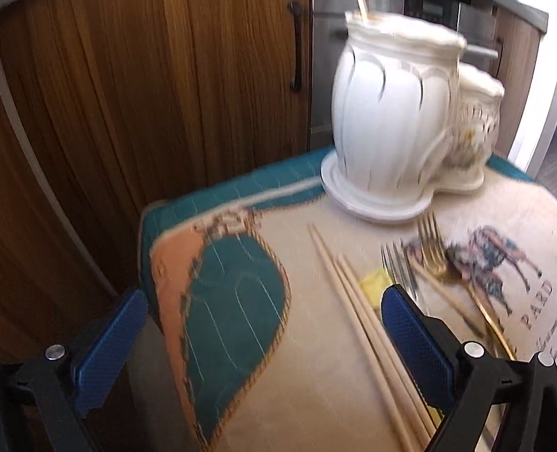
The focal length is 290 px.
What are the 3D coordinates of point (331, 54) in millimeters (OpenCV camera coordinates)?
(91, -282, 421)

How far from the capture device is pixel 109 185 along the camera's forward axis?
1.383ft

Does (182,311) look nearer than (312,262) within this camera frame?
Yes

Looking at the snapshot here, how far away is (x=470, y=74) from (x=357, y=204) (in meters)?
0.18

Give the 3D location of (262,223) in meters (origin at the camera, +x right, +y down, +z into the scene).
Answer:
(-0.012, -0.002, 0.227)

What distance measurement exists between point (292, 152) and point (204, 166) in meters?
0.16

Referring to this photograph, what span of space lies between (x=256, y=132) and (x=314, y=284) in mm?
347

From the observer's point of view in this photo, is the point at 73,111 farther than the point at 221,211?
Yes

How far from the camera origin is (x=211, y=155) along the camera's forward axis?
469 mm

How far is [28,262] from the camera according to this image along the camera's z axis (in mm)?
272

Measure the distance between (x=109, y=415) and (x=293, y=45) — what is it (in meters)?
0.66

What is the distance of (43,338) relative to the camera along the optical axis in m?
0.26

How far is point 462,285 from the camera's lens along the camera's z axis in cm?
18.6

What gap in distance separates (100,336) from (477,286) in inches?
9.24

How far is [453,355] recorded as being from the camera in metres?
0.07

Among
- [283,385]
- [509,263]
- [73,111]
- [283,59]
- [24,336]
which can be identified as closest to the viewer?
[283,385]

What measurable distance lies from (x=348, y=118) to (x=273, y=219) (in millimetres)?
97

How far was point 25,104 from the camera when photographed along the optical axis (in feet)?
0.90

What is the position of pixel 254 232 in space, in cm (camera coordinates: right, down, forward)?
(-1.8, 0.5, 22.0)

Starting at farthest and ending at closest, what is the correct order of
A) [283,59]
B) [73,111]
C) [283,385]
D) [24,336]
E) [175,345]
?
[283,59] → [73,111] → [24,336] → [175,345] → [283,385]

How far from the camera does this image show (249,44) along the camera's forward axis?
1.197 ft

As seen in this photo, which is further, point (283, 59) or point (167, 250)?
point (283, 59)

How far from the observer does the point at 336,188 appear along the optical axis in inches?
9.00
